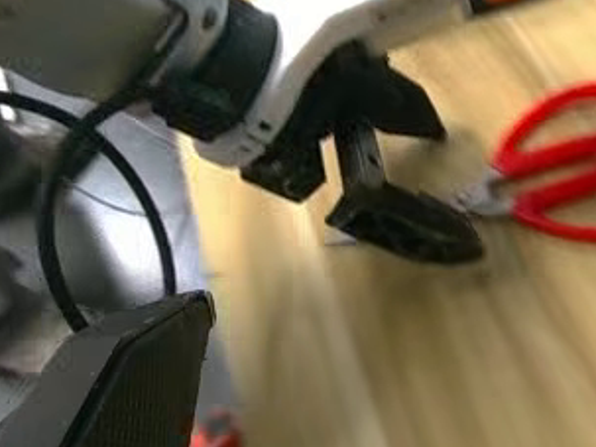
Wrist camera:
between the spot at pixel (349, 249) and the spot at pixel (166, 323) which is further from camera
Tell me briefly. It's the spot at pixel (349, 249).
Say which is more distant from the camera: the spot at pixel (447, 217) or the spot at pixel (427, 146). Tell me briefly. Probably the spot at pixel (427, 146).
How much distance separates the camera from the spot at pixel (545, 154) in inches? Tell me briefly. Estimated at 13.5 inches.
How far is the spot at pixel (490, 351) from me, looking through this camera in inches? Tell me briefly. Depth: 11.9 inches.
